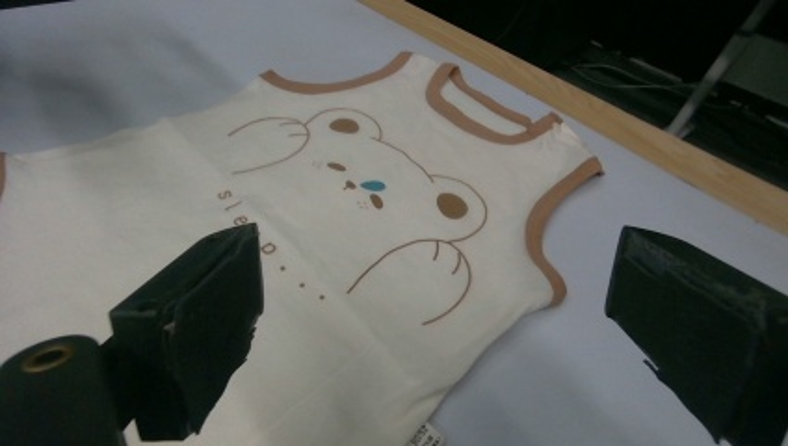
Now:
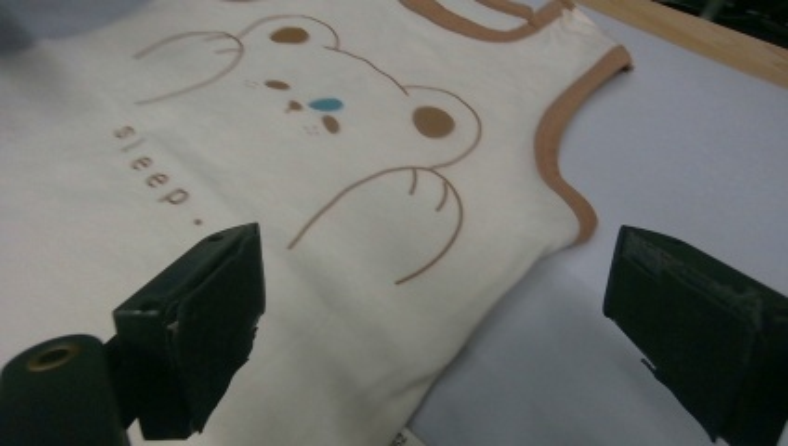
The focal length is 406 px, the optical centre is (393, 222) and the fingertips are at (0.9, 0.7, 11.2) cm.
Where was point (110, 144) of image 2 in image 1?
[216, 204]
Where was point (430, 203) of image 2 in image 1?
[448, 268]
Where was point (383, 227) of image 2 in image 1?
[414, 283]
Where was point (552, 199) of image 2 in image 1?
[535, 272]
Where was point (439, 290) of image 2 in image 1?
[452, 331]
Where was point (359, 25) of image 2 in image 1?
[398, 121]
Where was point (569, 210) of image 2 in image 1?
[547, 282]
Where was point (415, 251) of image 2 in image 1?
[436, 302]
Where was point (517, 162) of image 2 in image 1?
[512, 242]
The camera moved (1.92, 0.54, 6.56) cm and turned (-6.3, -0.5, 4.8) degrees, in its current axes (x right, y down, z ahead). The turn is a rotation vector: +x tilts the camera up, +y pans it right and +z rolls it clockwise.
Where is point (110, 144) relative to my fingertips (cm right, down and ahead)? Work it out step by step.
In image 1: (216, 204)
Lens distortion: small
Without the rotation = (216, 204) rotated by (6.3, 0.5, -4.8) degrees = (216, 174)
Shift in x = 216 - 110 = 106 px
Pixels from centre = 216 - 393 = -177 px
Depth = (focal length × move right - pixels from centre × move ahead) / shift = (406 × 1.92 - (-177) × 6.56) / 106 = (779.52 - (-1161.12)) / 106 = 1940.64 / 106 = 18.3 cm
Right of the camera ≈ -12.9 cm
Down from the camera ≈ -3.6 cm
From the fingertips = (right, down, depth) - fingertips = (-12.9, -3.6, 18.3) - (0.9, 0.7, 11.2) = (-13.8, -4.3, 7.1) cm
Is that point where the fingertips would close? no
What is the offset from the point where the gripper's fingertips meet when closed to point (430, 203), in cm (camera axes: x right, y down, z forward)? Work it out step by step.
In image 1: (448, 268)
Lens distortion: small
Without the rotation = (448, 268) rotated by (6.3, 0.5, -4.8) degrees = (453, 218)
Shift in x = 453 - 430 = 23 px
Pixels from centre = 453 - 393 = 60 px
Depth = (focal length × move right - pixels from centre × move ahead) / shift = (406 × 1.92 - 60 × 6.56) / 23 = (779.52 - 393.6) / 23 = 385.92 / 23 = 16.8 cm
Right of the camera = (x - centre x) × depth / focal length = (430 - 393) × 16.8 / 406 = 1.5 cm
Down from the camera = (y - centre y) × depth / focal length = (203 - 222) × 16.8 / 406 = -0.8 cm
From the fingertips = (right, down, depth) - fingertips = (1.5, -0.8, 16.8) - (0.9, 0.7, 11.2) = (0.6, -1.5, 5.6) cm
Is that point where the fingertips would close? no
